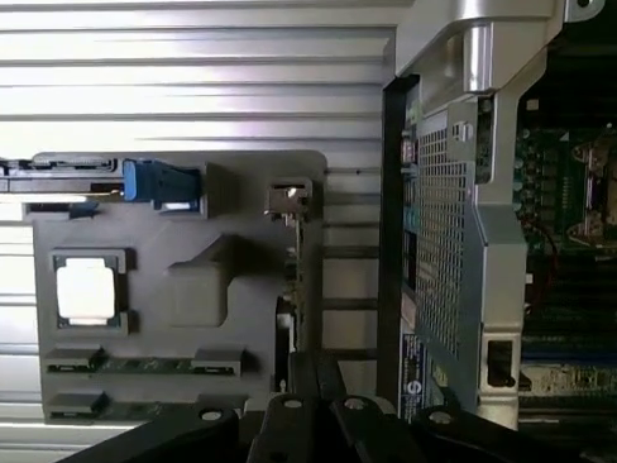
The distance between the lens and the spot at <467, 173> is twenty-three centimetres.
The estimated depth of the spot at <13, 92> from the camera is thirty-six centimetres.
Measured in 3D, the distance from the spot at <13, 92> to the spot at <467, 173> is thirty-three centimetres.
